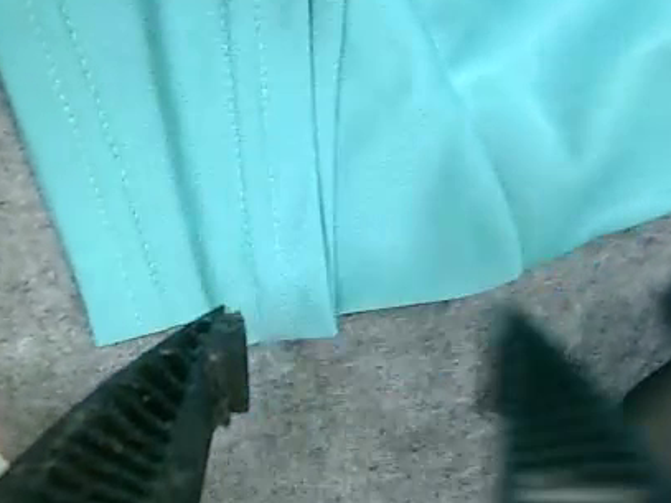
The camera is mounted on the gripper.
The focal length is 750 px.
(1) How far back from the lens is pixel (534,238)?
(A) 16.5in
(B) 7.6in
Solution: (B)
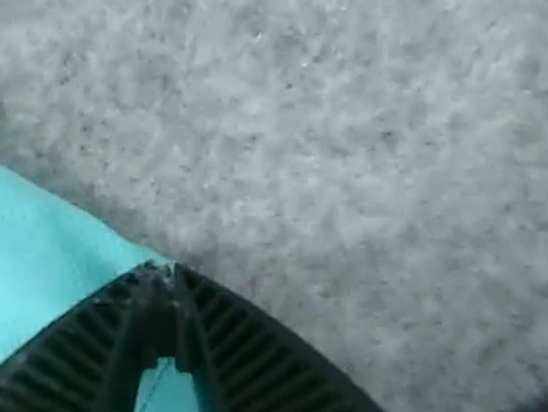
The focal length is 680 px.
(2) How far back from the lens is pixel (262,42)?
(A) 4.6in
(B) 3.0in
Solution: (A)
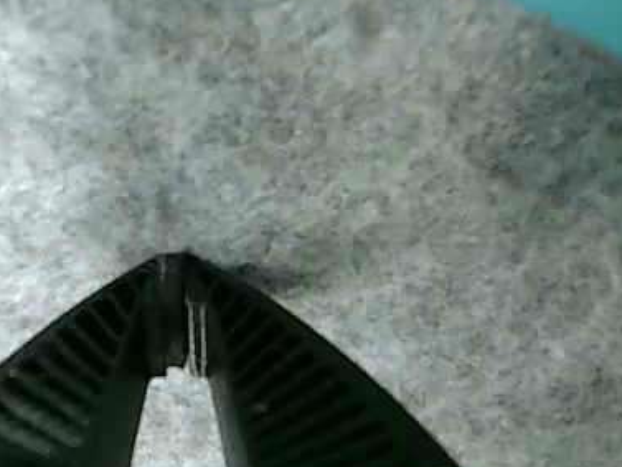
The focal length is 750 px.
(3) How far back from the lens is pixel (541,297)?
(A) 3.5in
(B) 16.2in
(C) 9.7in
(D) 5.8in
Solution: (D)
